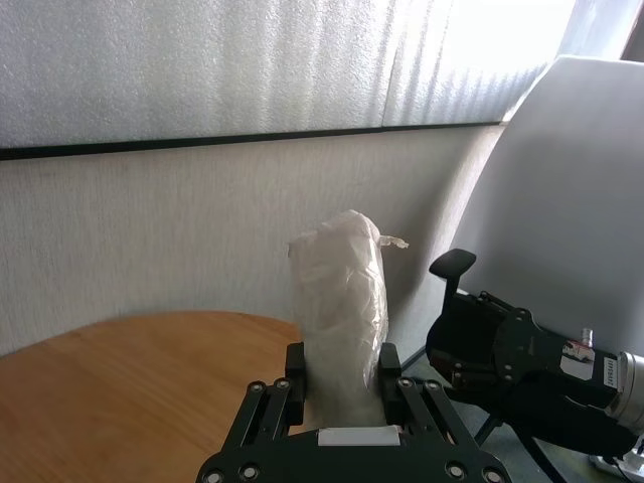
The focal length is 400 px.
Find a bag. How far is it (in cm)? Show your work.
Pixel: (339, 316)
Edges: (295, 318), (387, 318)
Size in pixels = 387 - 295 = 92 px
Actual size ~ 4.1 cm
Depth = focal length * actual size / size in pixels = 400 * 4.1 / 92 = 17.8 cm
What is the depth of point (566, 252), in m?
1.11
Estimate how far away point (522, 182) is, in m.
1.18
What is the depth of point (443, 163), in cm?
114.9
